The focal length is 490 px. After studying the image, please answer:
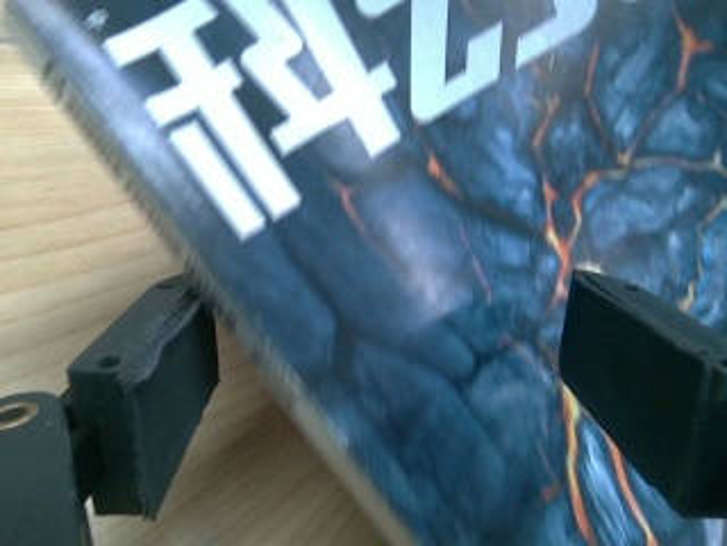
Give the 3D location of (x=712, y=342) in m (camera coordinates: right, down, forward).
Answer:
(0.045, 0.009, 0.066)

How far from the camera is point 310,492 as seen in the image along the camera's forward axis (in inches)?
4.93

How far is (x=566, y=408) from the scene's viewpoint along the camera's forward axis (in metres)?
0.11

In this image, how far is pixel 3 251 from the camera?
0.13 m

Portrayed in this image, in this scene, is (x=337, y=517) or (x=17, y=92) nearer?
(x=337, y=517)

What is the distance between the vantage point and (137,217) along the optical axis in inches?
6.09

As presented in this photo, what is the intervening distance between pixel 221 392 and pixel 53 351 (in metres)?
0.04

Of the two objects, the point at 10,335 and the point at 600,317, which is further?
the point at 10,335

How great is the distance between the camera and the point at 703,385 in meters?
0.07

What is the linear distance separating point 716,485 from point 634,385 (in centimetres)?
1.6

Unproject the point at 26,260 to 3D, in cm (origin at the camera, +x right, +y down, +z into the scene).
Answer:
(-9.3, -0.3, 12.9)

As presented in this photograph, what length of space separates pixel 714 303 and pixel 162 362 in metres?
0.14

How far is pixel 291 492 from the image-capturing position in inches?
4.85

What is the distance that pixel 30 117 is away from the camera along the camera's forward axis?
161mm

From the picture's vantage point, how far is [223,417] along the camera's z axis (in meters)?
0.13

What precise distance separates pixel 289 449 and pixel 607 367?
0.08 meters

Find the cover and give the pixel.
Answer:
(489, 171)

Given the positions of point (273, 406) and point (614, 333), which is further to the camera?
point (273, 406)
